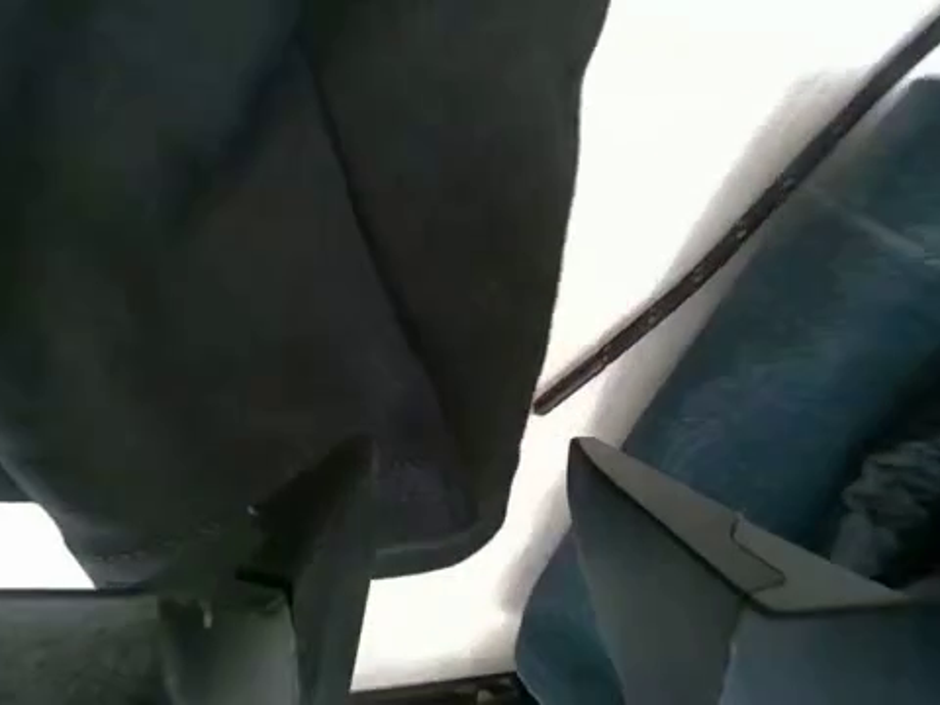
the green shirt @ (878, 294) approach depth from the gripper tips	3.7 centimetres.
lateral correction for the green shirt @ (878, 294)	Right.
